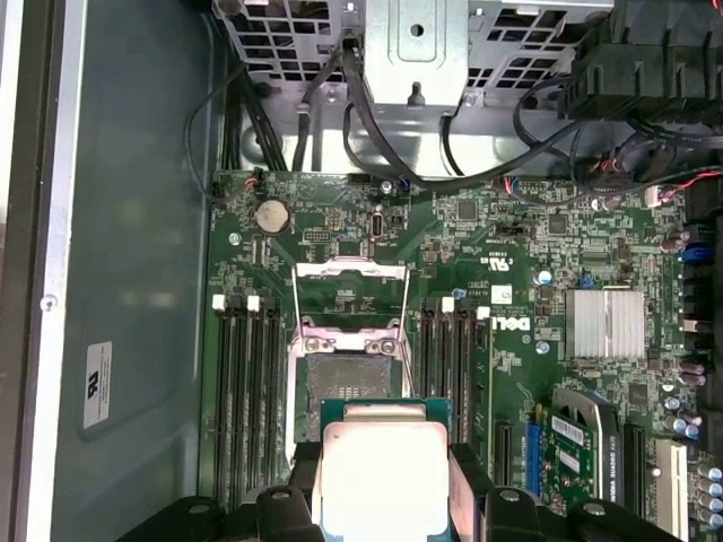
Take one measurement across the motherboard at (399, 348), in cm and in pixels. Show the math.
Physical span ≈ 30.3 cm
Endpoints: (205, 335), (695, 369)
Apparent span = √((695 − 205)² + (369 − 335)²) = 491 px
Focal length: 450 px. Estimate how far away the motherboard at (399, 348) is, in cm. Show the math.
Distance = focal length × physical span ÷ apparent span = 450 × 30.3 ÷ 491 = 27.8 cm
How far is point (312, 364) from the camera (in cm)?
27.5
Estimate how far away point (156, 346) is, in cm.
21.8
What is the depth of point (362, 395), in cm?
27.5
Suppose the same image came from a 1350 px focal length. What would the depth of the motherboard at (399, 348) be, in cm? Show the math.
Distance = focal length × physical span ÷ apparent span = 1350 × 30.3 ÷ 491 = 83.3 cm
